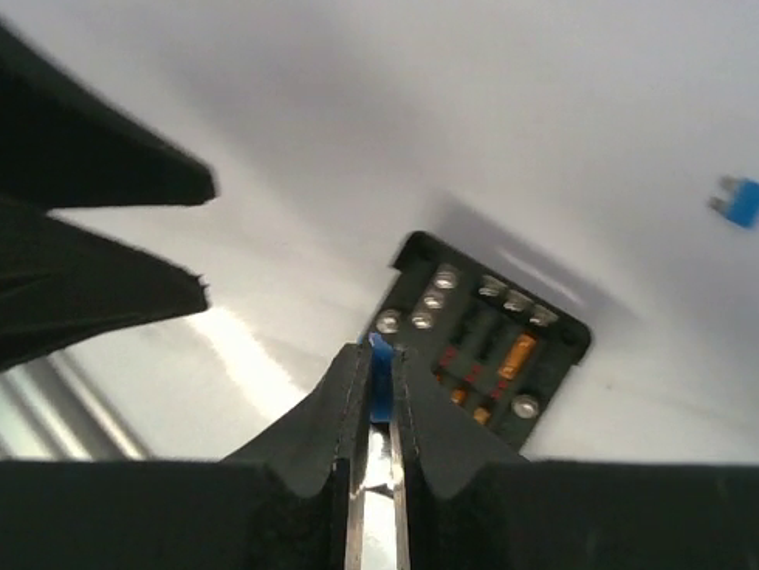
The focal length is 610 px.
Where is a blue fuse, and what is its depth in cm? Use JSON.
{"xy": [747, 197], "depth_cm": 25.2}
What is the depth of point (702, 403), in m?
0.257
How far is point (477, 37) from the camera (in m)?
0.285
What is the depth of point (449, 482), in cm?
6.7
